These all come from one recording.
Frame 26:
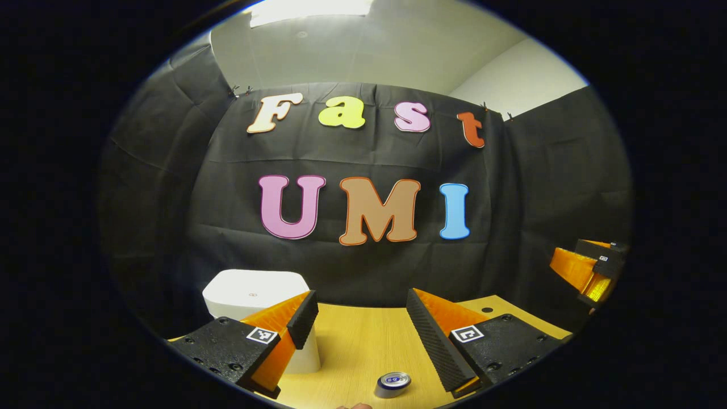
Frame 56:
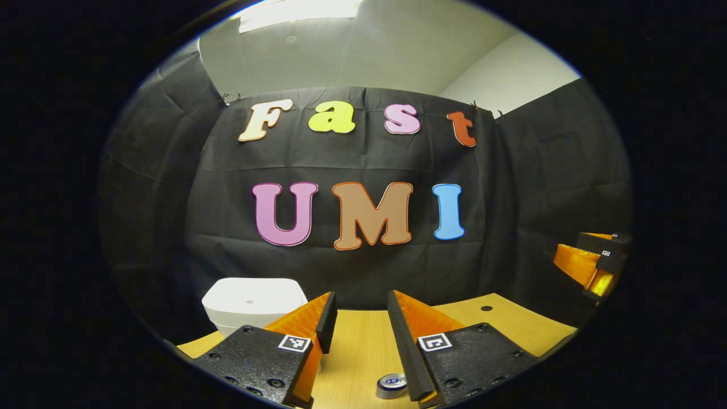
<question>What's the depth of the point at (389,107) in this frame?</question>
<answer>79.0 centimetres</answer>
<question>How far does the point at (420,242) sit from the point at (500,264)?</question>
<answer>48.5 centimetres</answer>
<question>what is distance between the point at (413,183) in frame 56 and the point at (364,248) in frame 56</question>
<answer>36.9 centimetres</answer>
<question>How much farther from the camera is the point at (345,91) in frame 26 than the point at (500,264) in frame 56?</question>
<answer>11.0 centimetres</answer>
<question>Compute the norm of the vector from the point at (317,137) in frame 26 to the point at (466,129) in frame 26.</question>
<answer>75.6 centimetres</answer>
